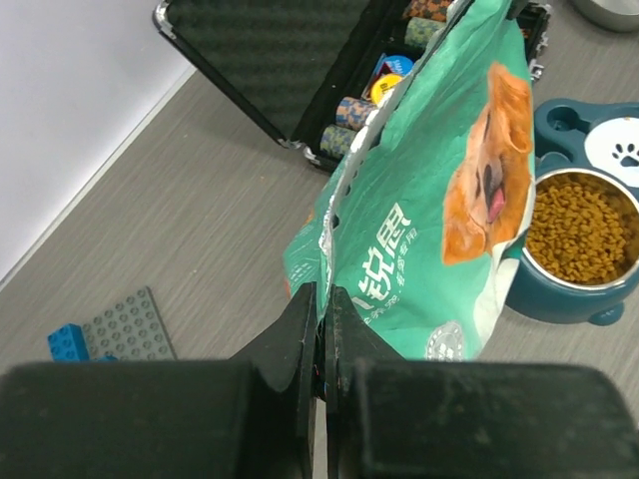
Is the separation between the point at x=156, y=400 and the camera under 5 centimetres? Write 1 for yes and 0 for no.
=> 1
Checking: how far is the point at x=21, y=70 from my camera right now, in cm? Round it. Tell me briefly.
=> The estimated depth of the point at x=21, y=70 from the camera is 51 centimetres.
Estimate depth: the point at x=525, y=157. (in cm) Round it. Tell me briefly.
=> The range from the camera to the point at x=525, y=157 is 26 centimetres.
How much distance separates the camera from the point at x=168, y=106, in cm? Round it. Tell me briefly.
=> The point at x=168, y=106 sits 66 centimetres from the camera.
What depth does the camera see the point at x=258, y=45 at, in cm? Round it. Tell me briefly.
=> Along the camera's viewing axis, the point at x=258, y=45 is 49 centimetres out.
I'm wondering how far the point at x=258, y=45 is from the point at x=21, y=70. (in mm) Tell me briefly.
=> The estimated distance from the point at x=258, y=45 to the point at x=21, y=70 is 287 millimetres.
